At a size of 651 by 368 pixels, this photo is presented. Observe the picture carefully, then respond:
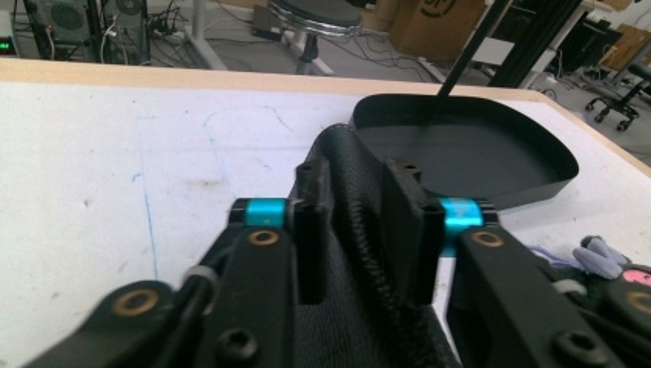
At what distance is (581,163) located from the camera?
45.9 cm

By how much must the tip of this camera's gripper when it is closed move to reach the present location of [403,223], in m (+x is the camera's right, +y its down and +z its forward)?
(0.011, 0.003, -0.024)

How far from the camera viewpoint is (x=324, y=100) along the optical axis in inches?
14.84

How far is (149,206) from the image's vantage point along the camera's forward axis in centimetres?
21.4

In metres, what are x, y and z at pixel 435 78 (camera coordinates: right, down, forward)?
(0.779, -0.749, 2.366)

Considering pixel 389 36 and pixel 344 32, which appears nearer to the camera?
pixel 344 32

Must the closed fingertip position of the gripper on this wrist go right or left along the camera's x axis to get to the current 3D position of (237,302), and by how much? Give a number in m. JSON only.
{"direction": "left", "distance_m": 0.024}

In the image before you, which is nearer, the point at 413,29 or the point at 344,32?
the point at 344,32

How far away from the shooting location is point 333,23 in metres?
1.007

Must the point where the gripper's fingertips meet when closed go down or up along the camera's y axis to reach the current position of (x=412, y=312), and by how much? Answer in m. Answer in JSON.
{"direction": "down", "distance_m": 0.027}

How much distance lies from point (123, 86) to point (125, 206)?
14.3 centimetres

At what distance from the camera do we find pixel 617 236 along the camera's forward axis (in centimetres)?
35.2

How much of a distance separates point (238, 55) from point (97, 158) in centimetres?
167.4

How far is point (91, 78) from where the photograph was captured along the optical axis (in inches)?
11.79

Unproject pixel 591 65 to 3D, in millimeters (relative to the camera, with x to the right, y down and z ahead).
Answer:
(2844, -1273, 3531)

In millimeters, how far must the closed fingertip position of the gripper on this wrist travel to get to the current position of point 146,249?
142

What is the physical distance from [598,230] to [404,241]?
14.75 inches

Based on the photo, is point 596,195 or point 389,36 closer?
point 596,195

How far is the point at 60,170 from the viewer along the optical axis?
0.214 m

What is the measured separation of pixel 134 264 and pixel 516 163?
40.9 centimetres

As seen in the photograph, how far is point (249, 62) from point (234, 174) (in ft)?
5.325

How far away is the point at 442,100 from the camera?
38.8 centimetres

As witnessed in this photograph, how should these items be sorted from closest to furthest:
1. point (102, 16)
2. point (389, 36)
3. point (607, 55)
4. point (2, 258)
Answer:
point (2, 258), point (102, 16), point (389, 36), point (607, 55)

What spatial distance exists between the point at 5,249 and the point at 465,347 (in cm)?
22.0

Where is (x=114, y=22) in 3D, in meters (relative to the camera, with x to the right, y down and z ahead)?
(-0.791, -0.607, 1.236)

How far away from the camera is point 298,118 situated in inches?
13.18

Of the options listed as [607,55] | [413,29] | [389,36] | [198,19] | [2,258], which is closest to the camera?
[2,258]
